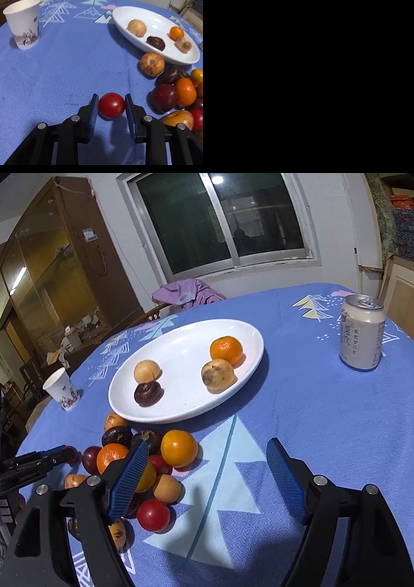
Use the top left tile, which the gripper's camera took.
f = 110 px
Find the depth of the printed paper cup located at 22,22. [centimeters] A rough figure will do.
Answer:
13 centimeters
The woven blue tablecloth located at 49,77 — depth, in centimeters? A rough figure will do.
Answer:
15 centimeters
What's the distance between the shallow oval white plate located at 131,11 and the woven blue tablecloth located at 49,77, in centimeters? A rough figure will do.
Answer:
30 centimeters
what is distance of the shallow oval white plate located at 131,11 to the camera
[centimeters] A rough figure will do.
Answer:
28 centimeters
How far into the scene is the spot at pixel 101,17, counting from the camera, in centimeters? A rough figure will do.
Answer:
28 centimeters
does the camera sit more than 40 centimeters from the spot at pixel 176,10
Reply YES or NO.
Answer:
YES
